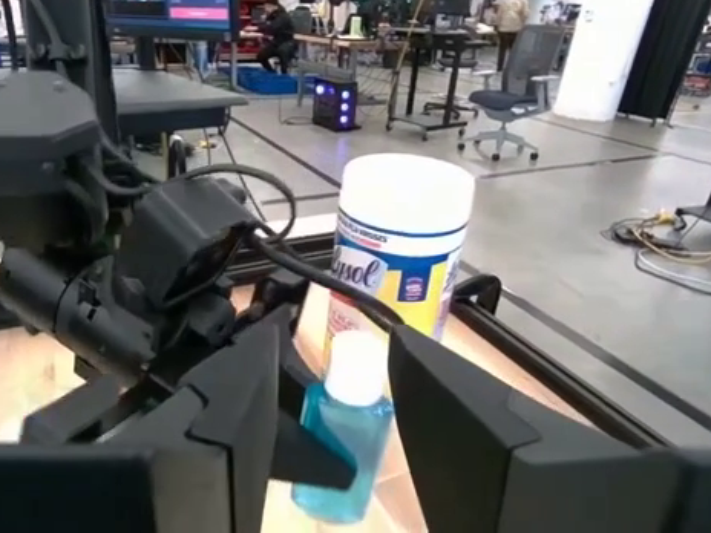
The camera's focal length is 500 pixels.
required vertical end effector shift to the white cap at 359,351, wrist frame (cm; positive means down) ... +4.8
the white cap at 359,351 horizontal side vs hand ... right
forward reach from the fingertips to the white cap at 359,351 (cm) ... 7.6
